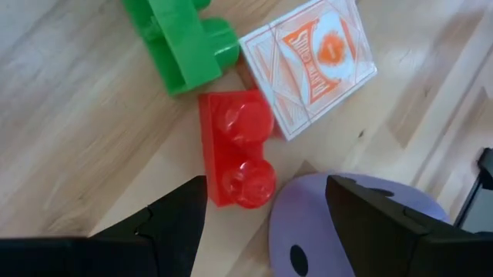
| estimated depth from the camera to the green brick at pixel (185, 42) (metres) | 0.106 |
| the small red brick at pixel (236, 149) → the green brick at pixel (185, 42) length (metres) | 0.054 |
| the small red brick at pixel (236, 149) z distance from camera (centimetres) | 12.4 |
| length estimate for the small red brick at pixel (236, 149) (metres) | 0.057 |
